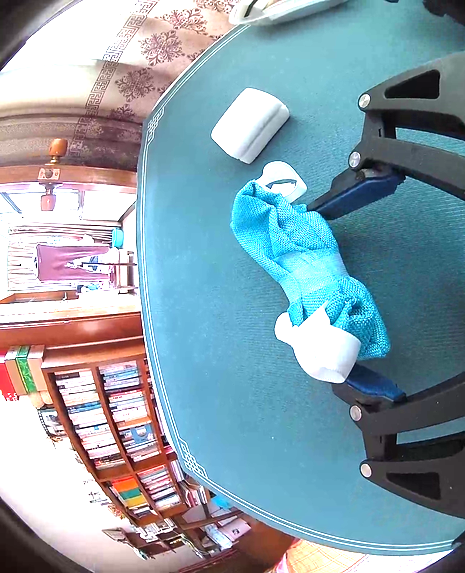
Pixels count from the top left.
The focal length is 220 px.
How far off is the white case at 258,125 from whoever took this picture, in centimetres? Approximately 13.4 centimeters.
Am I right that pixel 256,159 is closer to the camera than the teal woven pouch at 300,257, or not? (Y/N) N.
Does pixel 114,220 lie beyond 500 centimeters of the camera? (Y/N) N.
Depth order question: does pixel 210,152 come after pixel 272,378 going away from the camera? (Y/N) Y.
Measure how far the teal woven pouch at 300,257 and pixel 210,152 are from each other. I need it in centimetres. Approximately 18.7 centimeters.
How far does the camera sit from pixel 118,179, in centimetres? Approximately 40.4 centimeters.
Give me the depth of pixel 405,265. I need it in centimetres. Approximately 10.0 centimeters.
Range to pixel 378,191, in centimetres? Approximately 7.1 centimeters.
